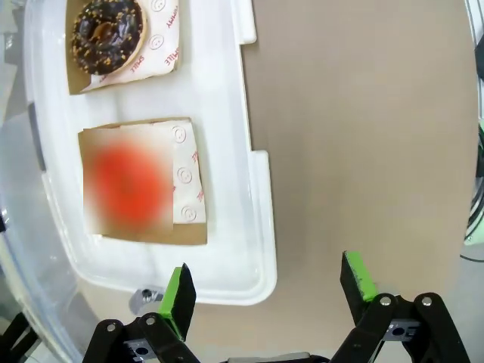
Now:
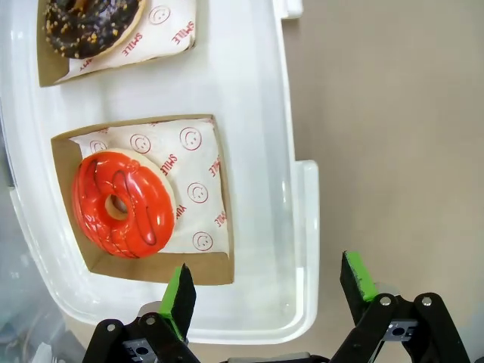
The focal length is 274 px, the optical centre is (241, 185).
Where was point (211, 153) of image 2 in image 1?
[192, 145]
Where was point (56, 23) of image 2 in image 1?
[80, 48]
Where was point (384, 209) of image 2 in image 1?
[334, 193]
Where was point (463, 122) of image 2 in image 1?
[410, 119]
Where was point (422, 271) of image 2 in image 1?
[379, 253]
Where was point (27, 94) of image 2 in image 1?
[58, 99]
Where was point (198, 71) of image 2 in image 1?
[184, 85]
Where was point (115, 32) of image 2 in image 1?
[123, 56]
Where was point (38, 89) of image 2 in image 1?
[67, 95]
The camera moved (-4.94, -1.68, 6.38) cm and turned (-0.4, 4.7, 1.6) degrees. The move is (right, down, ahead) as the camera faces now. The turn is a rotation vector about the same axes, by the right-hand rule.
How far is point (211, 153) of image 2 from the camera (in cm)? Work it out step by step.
In image 1: (192, 145)
Lens distortion: small
Corrected for the turn = (192, 145) rotated by (0.4, -4.7, -1.6) degrees = (167, 144)
Parallax in x = 167 - 211 = -44 px
Pixels from centre = 167 - 241 = -74 px
Depth = (focal length * move right - pixels from centre * move ahead) / parallax = (274 * (-4.94) - (-74) * 6.38) / (-44) = (-1353.56 - (-472.12)) / (-44) = -881.44 / (-44) = 20.0 cm
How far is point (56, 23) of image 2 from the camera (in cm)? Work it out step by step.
In image 1: (80, 48)
Lens distortion: too large to triangulate
Depth by eye: about 14.6 cm
